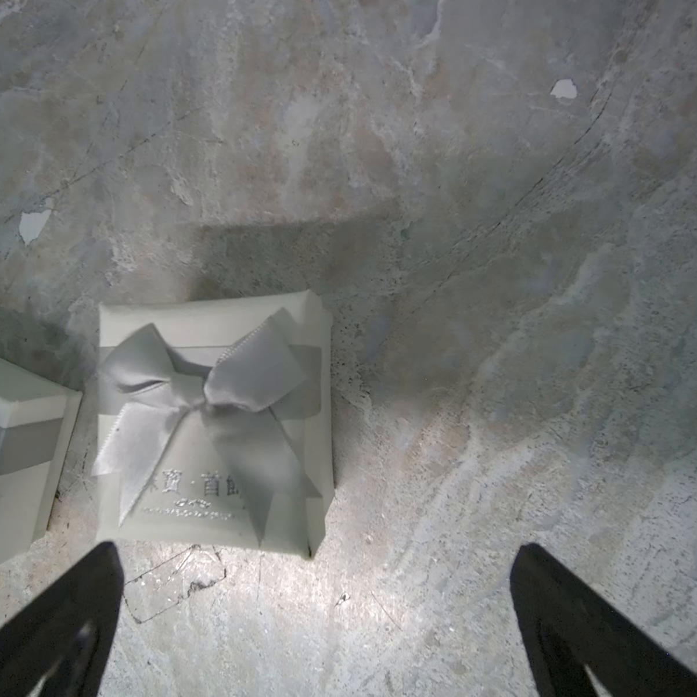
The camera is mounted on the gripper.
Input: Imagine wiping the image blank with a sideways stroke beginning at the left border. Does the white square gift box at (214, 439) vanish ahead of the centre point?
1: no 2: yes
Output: 2
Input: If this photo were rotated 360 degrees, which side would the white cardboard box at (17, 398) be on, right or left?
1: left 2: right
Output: 1
